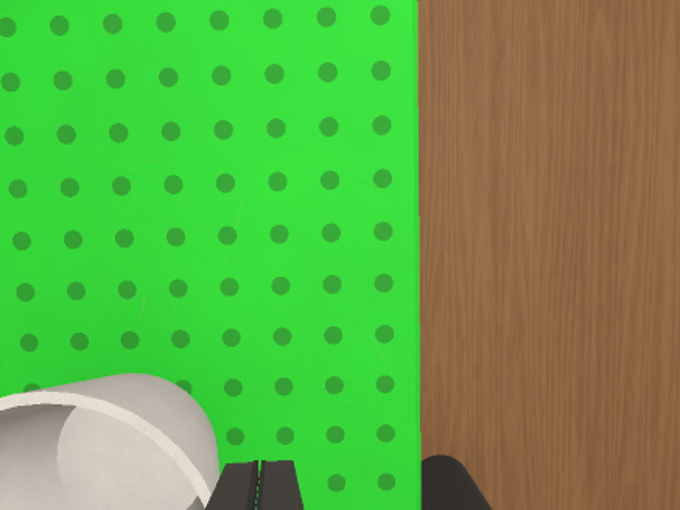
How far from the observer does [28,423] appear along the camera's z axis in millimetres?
199

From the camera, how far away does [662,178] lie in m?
0.998

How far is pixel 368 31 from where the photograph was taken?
0.766ft

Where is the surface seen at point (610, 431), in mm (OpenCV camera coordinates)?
(401, 264, 1011)

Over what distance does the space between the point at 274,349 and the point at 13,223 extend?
0.102 m

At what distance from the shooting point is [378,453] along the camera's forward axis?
0.240 meters

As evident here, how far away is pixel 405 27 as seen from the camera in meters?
0.234

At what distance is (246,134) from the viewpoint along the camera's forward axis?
0.233m

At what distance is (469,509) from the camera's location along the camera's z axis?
2.642ft

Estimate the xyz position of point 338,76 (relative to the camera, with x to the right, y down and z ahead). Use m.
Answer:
(-0.001, -0.060, 0.233)

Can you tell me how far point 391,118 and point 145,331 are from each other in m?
0.114

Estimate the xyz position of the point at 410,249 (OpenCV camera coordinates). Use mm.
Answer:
(24, -2, 237)

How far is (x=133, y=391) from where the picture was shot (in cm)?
18.5

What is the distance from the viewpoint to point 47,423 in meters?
0.215
